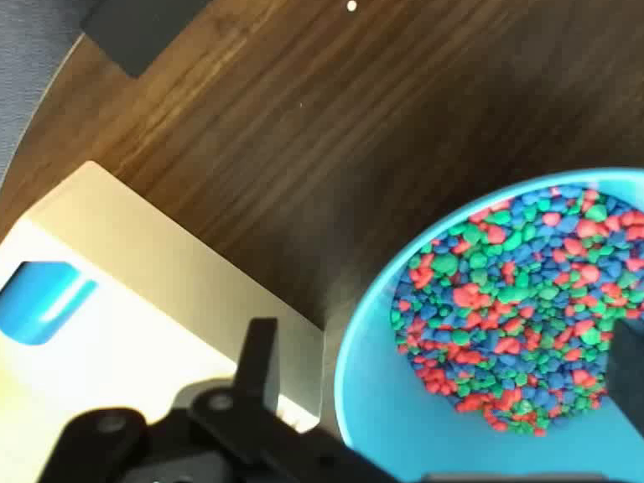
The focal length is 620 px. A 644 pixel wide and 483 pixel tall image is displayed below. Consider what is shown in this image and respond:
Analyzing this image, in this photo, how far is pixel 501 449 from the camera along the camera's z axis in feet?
0.981

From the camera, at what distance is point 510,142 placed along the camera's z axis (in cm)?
25.2

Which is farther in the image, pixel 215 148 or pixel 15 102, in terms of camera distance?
pixel 15 102

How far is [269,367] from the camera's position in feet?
0.422

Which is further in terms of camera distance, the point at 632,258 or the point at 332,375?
the point at 332,375

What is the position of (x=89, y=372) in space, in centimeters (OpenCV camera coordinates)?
(-11.9, 6.7, 31.4)

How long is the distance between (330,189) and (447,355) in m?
0.101

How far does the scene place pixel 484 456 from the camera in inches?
11.55

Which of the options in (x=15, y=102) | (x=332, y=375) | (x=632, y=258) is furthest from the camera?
(x=15, y=102)

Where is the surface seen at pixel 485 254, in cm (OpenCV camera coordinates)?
(7.0, 0.6, 26.1)

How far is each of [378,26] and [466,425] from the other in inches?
7.57

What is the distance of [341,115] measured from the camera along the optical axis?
249mm

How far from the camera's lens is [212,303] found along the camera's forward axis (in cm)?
25.4

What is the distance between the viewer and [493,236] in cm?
25.6

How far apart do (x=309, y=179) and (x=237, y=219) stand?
38 mm

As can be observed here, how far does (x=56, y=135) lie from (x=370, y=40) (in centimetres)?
13.5

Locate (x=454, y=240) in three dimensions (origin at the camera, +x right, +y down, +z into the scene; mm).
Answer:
(56, 0, 258)

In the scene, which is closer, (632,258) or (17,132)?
(632,258)

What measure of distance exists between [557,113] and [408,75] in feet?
0.202

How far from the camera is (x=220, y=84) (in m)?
0.246

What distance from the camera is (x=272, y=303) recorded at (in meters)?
0.284

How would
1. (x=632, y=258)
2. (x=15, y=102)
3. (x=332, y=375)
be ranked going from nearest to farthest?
(x=632, y=258) → (x=332, y=375) → (x=15, y=102)

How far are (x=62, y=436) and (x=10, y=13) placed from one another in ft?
2.872
